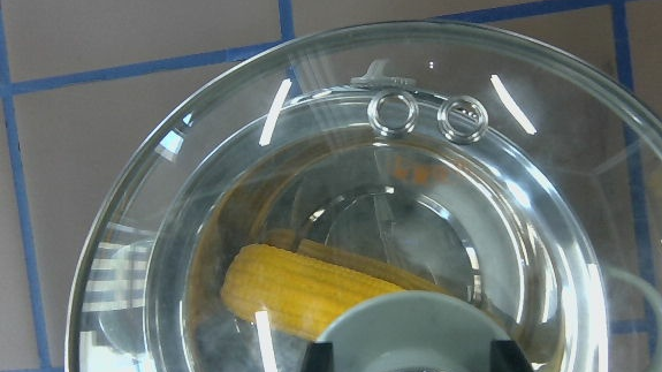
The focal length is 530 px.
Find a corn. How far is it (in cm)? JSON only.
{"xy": [305, 291], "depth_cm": 27.3}
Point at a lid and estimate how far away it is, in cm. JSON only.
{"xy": [458, 161], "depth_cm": 27.5}
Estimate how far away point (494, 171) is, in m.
0.271
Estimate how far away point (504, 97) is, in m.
0.242
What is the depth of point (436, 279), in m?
0.308
